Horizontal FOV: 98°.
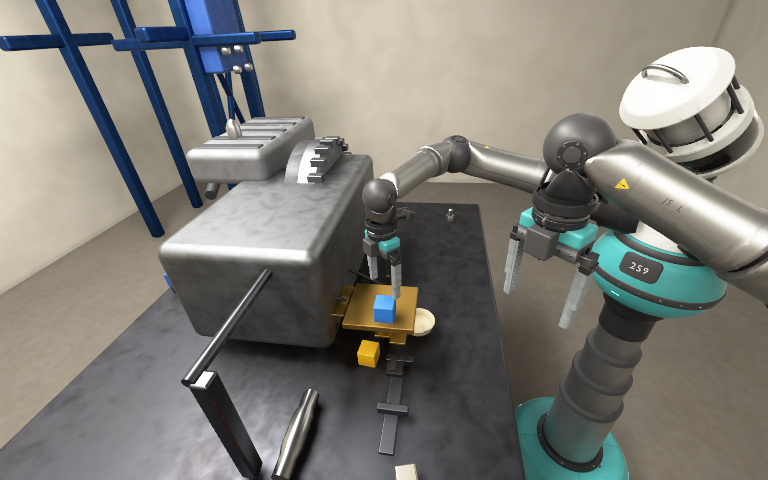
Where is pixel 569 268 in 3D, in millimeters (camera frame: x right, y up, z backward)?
(1366, -210, -2468)

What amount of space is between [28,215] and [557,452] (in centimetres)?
386.6

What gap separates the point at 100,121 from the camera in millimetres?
2560

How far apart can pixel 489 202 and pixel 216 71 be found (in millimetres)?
2604

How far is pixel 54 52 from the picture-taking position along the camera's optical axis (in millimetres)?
2815

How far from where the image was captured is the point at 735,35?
8.719 feet

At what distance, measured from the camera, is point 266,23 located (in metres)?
3.307

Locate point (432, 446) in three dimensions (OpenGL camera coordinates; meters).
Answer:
(0.108, -0.459, -0.745)

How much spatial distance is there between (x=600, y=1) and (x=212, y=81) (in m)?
3.195

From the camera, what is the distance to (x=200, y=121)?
397.7 centimetres

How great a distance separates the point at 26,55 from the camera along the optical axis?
2629mm

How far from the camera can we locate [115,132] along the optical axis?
8.710 feet

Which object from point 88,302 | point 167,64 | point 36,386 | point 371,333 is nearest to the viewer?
point 371,333

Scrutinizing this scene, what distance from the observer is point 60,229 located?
292.0cm

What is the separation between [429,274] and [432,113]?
2710 mm

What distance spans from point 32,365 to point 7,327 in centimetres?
55.4

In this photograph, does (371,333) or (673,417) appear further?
(673,417)

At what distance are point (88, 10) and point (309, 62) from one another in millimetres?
1994

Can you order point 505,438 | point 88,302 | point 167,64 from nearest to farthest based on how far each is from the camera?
point 505,438
point 88,302
point 167,64

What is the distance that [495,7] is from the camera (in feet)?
9.690

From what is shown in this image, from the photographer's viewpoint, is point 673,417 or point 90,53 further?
point 90,53

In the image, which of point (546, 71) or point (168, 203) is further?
point (168, 203)

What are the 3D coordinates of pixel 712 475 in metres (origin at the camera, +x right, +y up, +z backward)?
(1.309, -0.938, -1.335)
